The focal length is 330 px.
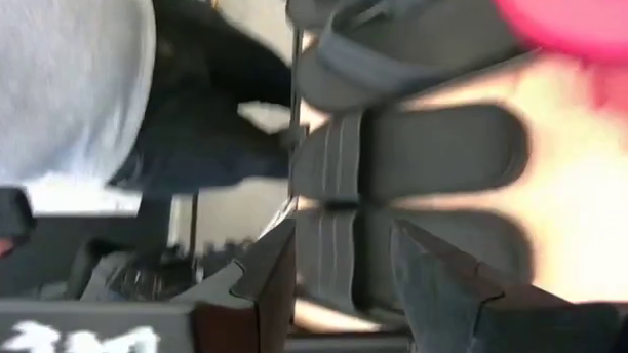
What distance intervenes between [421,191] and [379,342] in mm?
145

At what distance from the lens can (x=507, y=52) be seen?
0.288m

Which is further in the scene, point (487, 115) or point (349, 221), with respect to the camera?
point (349, 221)

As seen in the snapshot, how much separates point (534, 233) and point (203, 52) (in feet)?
2.087

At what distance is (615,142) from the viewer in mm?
246

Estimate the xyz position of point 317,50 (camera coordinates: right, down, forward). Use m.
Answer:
(0.004, -0.158, 0.418)

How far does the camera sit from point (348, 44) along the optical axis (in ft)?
1.218

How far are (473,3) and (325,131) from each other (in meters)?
0.191

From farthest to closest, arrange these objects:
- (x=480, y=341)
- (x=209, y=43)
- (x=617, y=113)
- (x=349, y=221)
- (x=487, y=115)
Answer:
(x=209, y=43), (x=349, y=221), (x=487, y=115), (x=617, y=113), (x=480, y=341)

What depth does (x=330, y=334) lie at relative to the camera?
0.952 ft

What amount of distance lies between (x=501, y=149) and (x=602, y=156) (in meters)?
0.067

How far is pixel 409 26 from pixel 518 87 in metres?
0.133

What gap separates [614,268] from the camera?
243 millimetres

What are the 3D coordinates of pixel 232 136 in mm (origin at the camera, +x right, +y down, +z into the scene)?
(-162, -79, 660)

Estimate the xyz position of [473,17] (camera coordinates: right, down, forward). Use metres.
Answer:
(0.153, -0.152, 0.318)

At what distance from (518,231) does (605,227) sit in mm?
55

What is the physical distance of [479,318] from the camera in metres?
0.059

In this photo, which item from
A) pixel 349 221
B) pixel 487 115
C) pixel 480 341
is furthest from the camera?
pixel 349 221

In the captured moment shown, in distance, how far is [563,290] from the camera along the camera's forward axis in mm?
260

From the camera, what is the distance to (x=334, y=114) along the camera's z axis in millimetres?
408

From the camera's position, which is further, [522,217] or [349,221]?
[349,221]

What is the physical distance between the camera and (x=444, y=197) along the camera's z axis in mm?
323

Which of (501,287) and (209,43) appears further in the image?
(209,43)
